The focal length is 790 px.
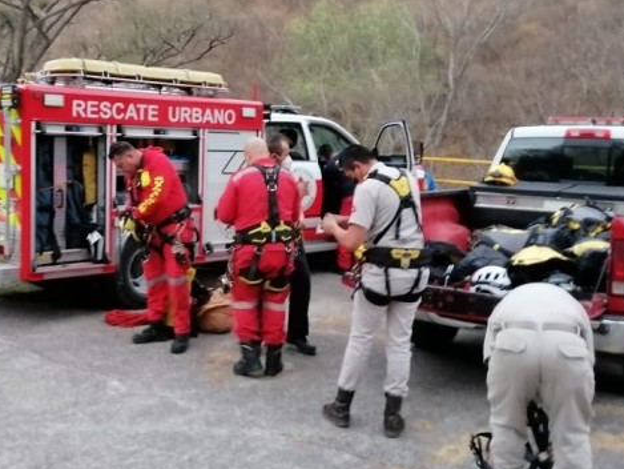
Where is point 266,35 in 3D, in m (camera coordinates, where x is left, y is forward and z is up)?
(1.71, 29.66, 7.52)

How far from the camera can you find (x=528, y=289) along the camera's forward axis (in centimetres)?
348

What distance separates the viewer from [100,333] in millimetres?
6233

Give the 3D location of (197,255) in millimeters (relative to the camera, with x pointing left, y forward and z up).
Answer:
(1101, 7554, -197)

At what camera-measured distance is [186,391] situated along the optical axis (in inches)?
194

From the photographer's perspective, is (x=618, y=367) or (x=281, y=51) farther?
(x=281, y=51)

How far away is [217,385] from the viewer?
200 inches

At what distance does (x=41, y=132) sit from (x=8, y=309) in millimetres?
1705

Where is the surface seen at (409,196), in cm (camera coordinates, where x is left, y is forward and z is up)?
(-52, 435, 21)

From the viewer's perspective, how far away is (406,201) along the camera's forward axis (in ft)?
14.2

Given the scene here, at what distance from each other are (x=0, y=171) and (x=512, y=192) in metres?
4.20

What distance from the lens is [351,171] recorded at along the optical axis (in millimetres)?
4458

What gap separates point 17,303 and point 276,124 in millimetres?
3404

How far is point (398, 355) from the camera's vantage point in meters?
4.36

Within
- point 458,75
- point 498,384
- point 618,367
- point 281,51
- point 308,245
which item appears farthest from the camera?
point 281,51

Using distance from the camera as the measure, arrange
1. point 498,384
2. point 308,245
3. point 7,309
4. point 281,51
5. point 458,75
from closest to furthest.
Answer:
point 498,384, point 7,309, point 308,245, point 458,75, point 281,51

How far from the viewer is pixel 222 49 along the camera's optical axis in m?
28.8

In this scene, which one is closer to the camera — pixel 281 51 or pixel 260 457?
pixel 260 457

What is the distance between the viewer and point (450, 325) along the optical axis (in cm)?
512

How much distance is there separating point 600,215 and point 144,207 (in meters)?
3.15

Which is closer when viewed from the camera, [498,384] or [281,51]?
[498,384]

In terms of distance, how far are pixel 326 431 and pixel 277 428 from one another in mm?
267

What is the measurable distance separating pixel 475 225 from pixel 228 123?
2665 mm
